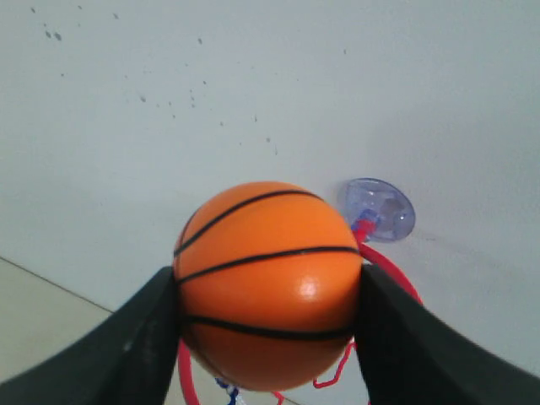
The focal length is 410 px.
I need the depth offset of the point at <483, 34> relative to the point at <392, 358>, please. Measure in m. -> 0.064
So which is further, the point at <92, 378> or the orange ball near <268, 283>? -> orange ball near <268, 283>
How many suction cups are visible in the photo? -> One suction cup.
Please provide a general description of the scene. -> An orange ball with black lines is held between two dark, blurred gripper fingers. Behind it, a red hoop hangs near a clear suction cup on a pale surface. The surface bears a scattering of small dark specks.
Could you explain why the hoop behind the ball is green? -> The hoop behind the ball is red, not green.
